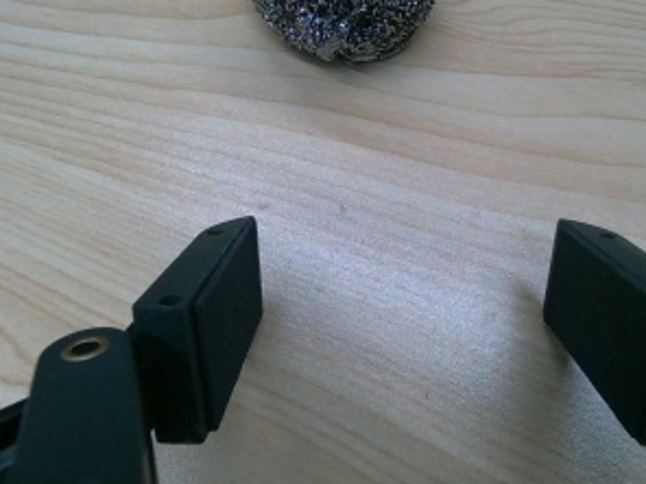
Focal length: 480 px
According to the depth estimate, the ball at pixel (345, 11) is 12.0 centimetres from the camera.
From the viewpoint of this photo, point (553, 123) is 12.7 centimetres away.
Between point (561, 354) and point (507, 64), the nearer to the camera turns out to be point (561, 354).
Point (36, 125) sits 13.8 centimetres from the camera.
